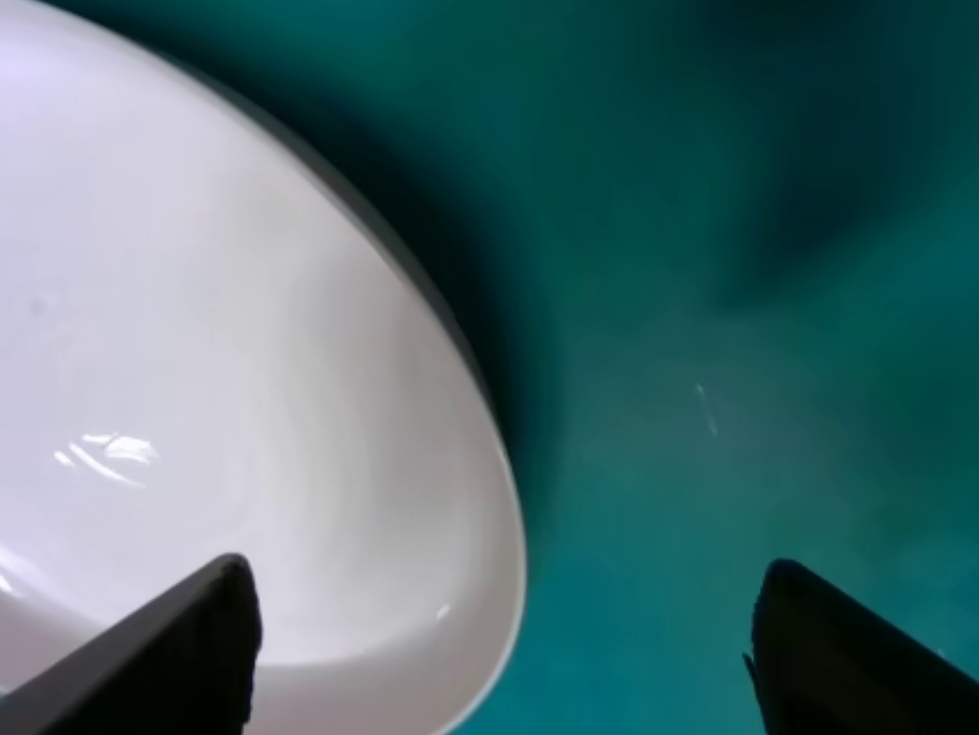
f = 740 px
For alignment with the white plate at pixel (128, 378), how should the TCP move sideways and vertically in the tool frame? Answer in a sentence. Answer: The offset is 75 mm left and 0 mm up.
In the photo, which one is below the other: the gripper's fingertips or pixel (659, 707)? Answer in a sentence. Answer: In the photo, pixel (659, 707) is below the gripper's fingertips.
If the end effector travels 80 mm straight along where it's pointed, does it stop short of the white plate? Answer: No.
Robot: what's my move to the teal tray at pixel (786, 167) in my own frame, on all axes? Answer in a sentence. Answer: It needs 42 mm right, 47 mm up and 37 mm forward.
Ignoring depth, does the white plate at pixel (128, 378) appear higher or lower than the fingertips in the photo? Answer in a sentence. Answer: The white plate at pixel (128, 378) is higher in the photo.
